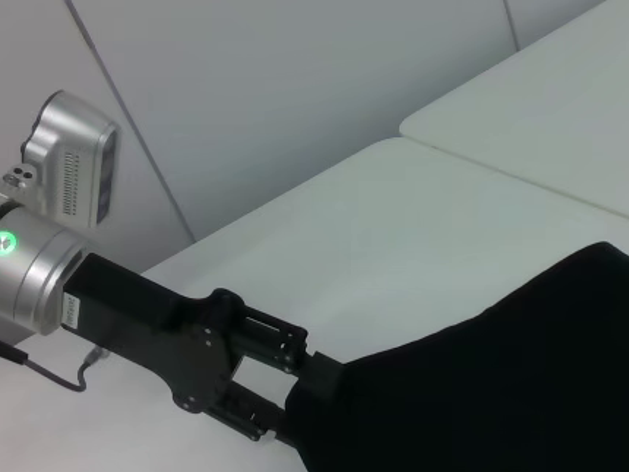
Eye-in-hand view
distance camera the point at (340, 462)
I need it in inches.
Roughly 18.4 in.
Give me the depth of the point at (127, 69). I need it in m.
Roughly 0.777 m.
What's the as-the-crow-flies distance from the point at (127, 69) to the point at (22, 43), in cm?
Roughly 8.6 cm.
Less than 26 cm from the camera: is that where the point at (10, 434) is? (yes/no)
No.
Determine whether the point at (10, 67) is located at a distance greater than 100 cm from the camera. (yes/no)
No.
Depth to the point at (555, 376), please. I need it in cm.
Roughly 45.9 cm.
